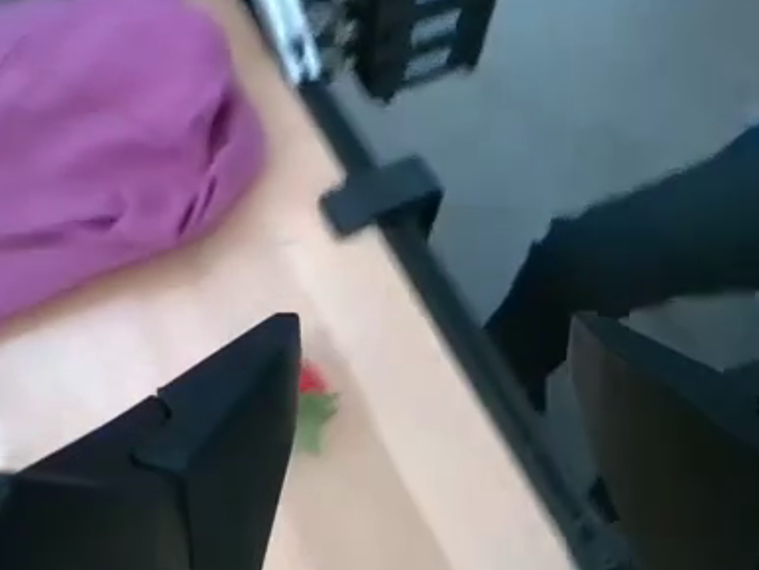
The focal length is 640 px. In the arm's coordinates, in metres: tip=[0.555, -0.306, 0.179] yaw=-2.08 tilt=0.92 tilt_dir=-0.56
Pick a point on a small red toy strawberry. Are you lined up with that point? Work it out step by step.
Small red toy strawberry: at (313, 405)
Spot straight below the gripper: (385, 517)
Gap right in the image ~ -0.031 m
Gap up in the image ~ 0.042 m
Image right, in the arm's axes = (cos(yaw), sin(yaw)) = (cos(-2.08), sin(-2.08)) = (-0.487, -0.873)
Image up, in the arm's axes = (-sin(yaw), cos(yaw)) = (0.873, -0.487)
Move = gap right * image right + gap up * image up = -0.031 * (-0.487, -0.873) + 0.042 * (0.873, -0.487) = (0.052, 0.007) m
New position = tip + move = (0.555, -0.306) + (0.052, 0.007) = (0.607, -0.299) m
Length of the move = sqrt(0.052**2 + 0.007**2) = 0.052 m
Lined up (within 0.02 m)? 0.052 >= 0.02, so no
